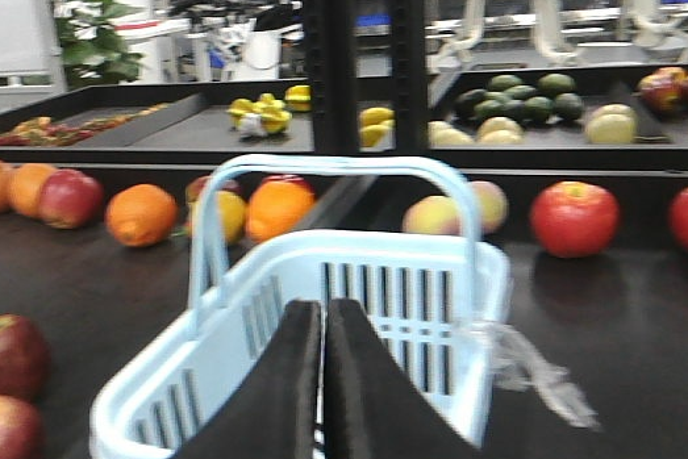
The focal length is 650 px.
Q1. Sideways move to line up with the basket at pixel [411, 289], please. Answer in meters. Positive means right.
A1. +0.076

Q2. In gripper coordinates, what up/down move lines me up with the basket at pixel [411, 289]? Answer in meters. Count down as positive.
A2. +0.196

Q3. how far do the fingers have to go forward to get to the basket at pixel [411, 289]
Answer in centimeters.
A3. 35.6

